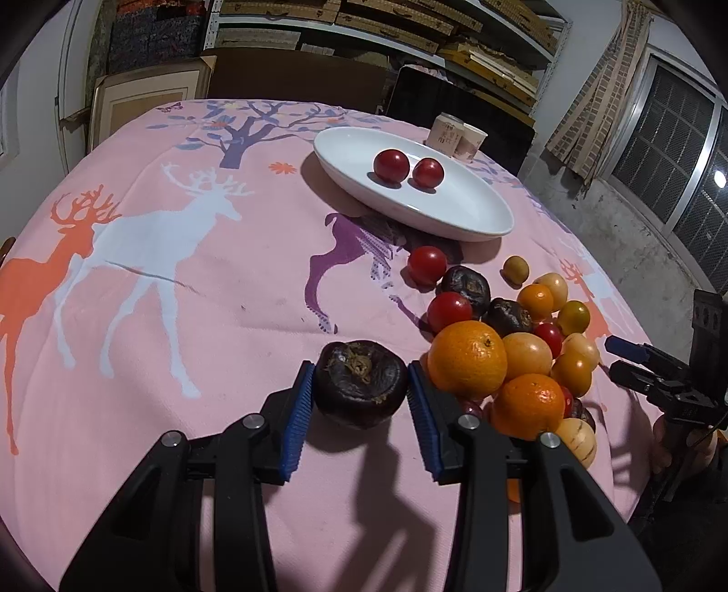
Operator: how wide would u say the dark brown wrinkled fruit at column 361, row 381 is
(A) 1.3 centimeters
(B) 1.9 centimeters
(C) 2.6 centimeters
(D) 3.8 centimeters
Robot: D
Operator: Which sits in front relative to the camera, the white oval plate at column 455, row 214 or the pink deer-print cloth at column 182, row 296?
(A) the pink deer-print cloth
(B) the white oval plate
Robot: A
